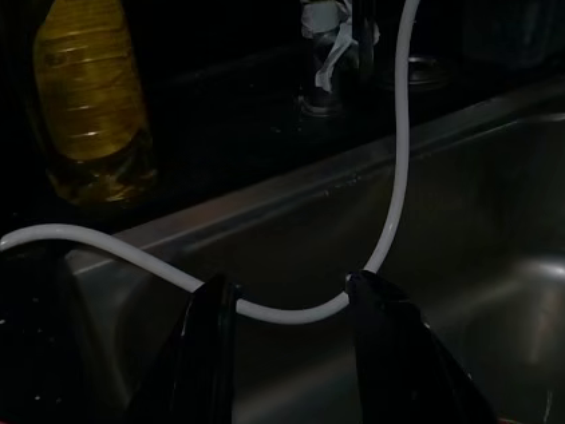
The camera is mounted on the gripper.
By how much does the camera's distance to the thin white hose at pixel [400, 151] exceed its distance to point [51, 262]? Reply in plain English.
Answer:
The gap is 10.9 cm.
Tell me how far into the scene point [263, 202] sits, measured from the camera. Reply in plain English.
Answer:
Roughly 43.2 cm from the viewpoint.
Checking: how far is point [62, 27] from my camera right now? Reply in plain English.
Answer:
I'd say 34.8 cm.
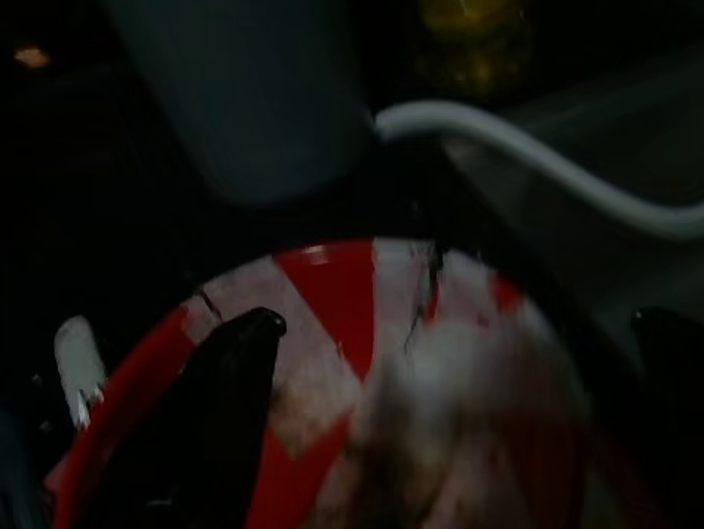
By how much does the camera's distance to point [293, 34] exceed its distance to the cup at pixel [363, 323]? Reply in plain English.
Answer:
The gap is 6.5 cm.
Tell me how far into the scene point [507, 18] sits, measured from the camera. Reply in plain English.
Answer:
Roughly 38.2 cm from the viewpoint.
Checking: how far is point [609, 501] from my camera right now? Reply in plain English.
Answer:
I'd say 18.5 cm.
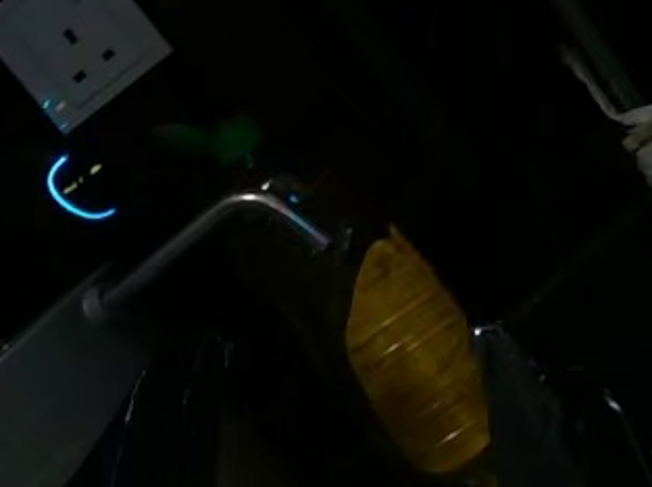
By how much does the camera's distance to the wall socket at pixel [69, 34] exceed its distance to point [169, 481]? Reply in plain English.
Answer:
The gap is 41.2 cm.
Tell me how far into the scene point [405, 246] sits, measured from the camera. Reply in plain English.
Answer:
Roughly 46.9 cm from the viewpoint.
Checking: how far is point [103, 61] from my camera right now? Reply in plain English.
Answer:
I'd say 48.8 cm.
